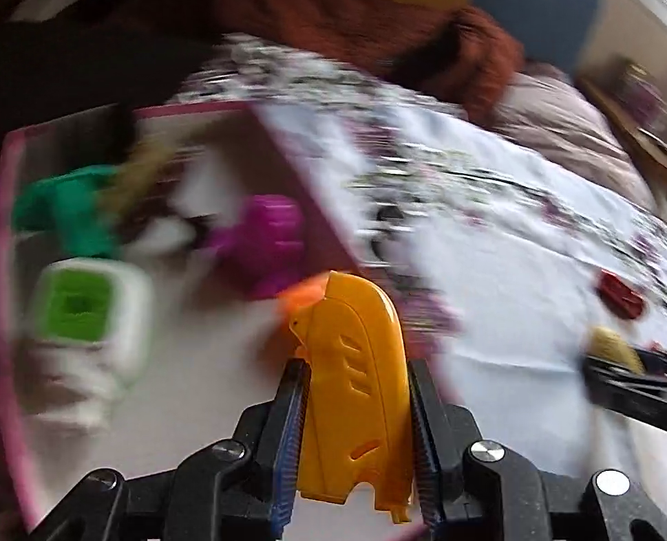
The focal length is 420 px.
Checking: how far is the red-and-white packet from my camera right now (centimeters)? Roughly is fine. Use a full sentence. This image doesn't seem to have a red-and-white packet in it.
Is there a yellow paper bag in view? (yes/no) No
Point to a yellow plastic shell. (355,396)
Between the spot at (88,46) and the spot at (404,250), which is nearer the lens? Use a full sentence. Between the spot at (404,250) and the spot at (88,46), the one more in the foreground is the spot at (404,250).
